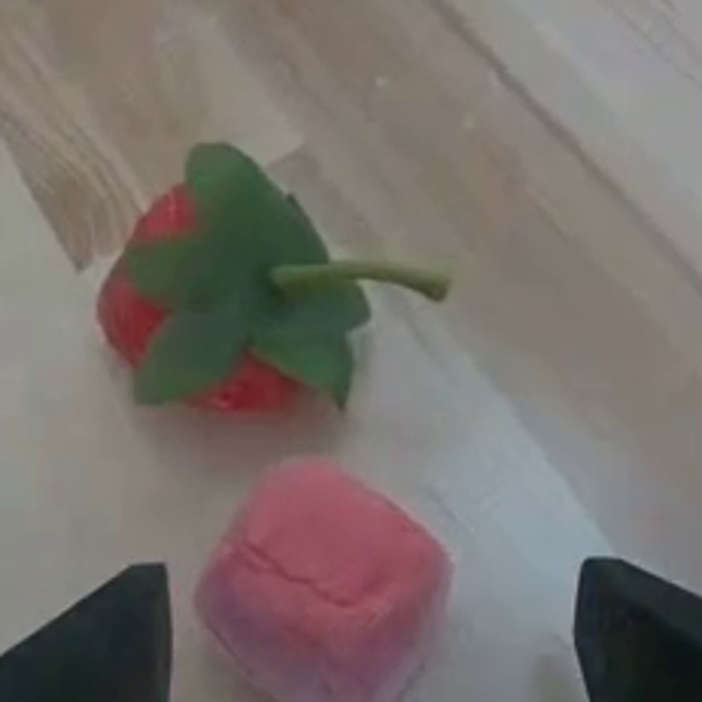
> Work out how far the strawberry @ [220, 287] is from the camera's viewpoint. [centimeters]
The camera is 12.3 centimeters from the strawberry @ [220, 287].
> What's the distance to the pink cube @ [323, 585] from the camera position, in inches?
I'd say 4.4 inches.
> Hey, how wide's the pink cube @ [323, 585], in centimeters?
2.8 centimeters
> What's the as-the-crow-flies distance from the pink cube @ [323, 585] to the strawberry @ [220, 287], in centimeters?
About 3.9 centimeters apart.
